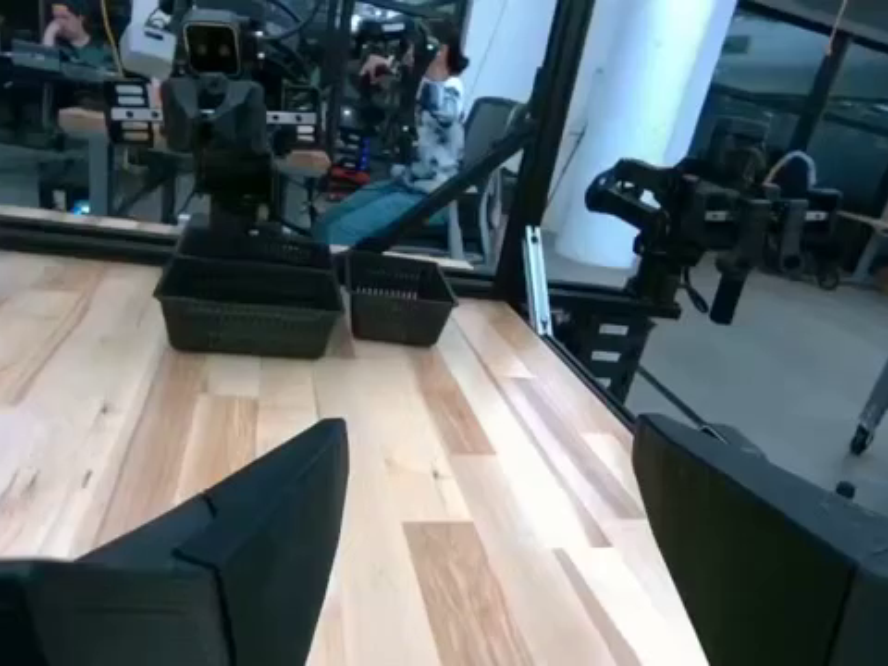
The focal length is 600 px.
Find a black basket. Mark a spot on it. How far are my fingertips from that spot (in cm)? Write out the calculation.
Where the fingertips would meet: at (490, 443), depth ≈ 11.0 cm
Black basket: at (398, 317), depth ≈ 60.8 cm
Forward = object depth - fingertip depth = 60.8 - 11.0 = 49.8 cm
Right of the fingertips ≈ -4.7 cm
Down from the fingertips ≈ -4.1 cm
Straight-line distance = sqrt(forward^2 + right^2 + down^2) = sqrt(49.8^2 + (-4.7)^2 + (-4.1)^2) = 50.2 cm
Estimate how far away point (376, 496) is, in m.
0.383
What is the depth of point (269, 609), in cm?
7.1
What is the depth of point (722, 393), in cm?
266.5
